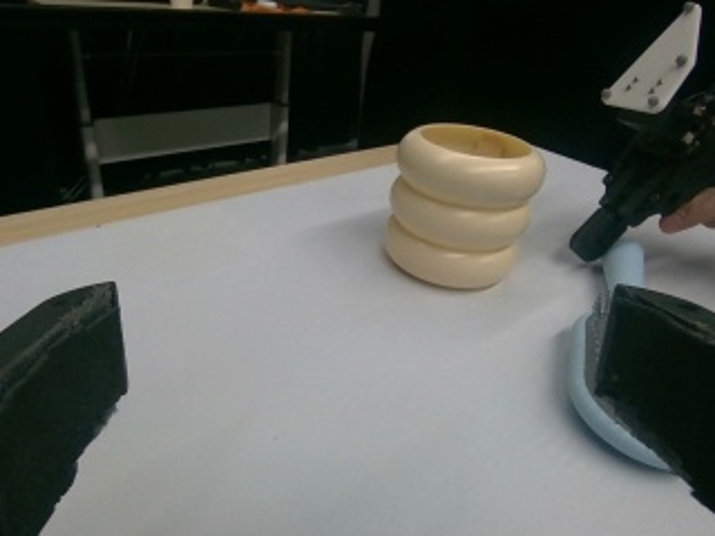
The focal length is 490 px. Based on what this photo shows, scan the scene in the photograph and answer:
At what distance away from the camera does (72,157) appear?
5.042ft

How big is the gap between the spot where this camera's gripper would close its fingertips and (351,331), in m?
0.198

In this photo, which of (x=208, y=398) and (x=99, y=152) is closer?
(x=208, y=398)

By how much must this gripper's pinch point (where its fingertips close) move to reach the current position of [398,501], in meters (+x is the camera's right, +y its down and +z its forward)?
(0.018, 0.095, 0.101)

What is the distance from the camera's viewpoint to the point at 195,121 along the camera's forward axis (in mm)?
1702

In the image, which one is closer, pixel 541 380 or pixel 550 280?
pixel 541 380

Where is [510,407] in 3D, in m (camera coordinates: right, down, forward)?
(0.083, 0.077, 0.273)

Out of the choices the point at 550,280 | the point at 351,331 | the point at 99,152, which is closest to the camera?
the point at 351,331

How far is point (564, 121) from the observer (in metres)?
1.434

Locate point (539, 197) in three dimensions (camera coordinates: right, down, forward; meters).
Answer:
(0.196, -0.077, 0.544)

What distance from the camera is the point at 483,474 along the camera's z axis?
23.3 centimetres

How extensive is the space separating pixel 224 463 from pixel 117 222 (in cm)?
25.6

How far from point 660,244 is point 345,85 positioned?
2.197 m

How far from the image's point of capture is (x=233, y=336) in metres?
0.290

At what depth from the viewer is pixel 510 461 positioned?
0.242 meters

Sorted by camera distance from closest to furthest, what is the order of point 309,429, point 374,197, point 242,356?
point 309,429, point 242,356, point 374,197

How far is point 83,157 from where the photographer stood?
1.475 m

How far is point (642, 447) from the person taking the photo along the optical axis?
238mm

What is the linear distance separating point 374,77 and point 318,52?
29.44 inches

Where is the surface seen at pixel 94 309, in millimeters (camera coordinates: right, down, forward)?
(-41, 6, 72)

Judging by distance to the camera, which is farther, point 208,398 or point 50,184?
point 50,184

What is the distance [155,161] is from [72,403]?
2084 millimetres

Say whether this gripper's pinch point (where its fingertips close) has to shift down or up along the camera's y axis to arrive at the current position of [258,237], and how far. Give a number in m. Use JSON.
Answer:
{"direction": "up", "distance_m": 0.032}

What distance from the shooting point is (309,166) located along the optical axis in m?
0.583

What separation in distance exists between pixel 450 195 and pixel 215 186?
28.1 centimetres

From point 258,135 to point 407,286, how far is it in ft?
5.579

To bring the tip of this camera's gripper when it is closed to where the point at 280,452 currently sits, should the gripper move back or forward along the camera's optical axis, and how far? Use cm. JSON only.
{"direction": "forward", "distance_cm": 11.2}
